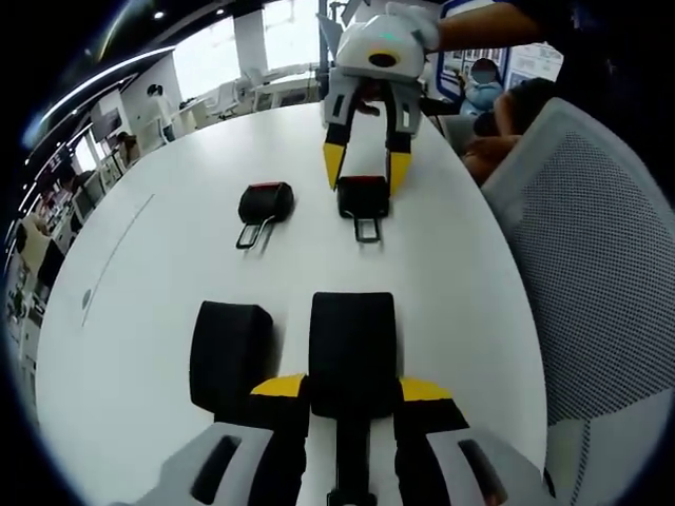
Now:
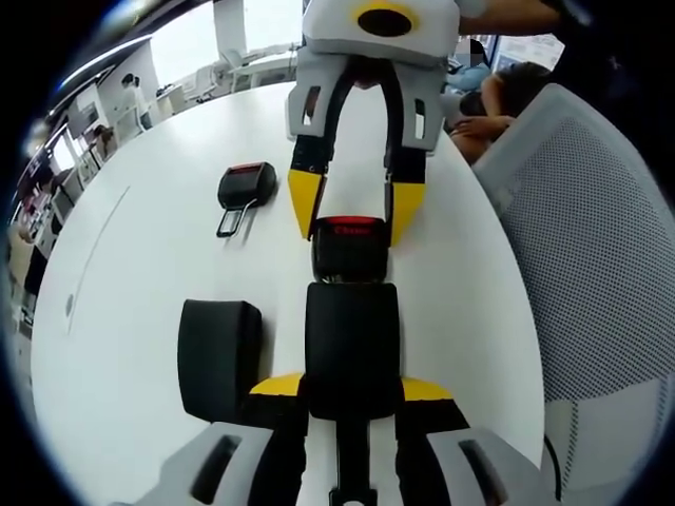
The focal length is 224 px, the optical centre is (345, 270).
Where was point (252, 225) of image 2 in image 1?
[269, 239]
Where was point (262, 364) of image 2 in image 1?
[269, 366]
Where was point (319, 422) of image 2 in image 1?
[320, 421]
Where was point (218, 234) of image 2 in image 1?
[237, 246]
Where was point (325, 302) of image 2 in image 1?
[328, 307]
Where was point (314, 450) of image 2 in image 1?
[315, 452]
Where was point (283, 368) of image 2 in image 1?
[287, 370]
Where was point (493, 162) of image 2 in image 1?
[501, 180]
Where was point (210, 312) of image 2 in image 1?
[224, 313]
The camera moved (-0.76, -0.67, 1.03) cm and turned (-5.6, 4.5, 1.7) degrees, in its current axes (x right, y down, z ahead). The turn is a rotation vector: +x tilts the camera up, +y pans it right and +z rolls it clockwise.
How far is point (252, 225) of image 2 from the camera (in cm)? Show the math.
Same point in image 1: (269, 239)
Lens distortion: too large to triangulate
Depth by eye ≈ 18.6 cm
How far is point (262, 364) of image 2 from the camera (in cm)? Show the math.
Same point in image 1: (269, 366)
Lens distortion: too large to triangulate
Depth by eye ≈ 13.1 cm
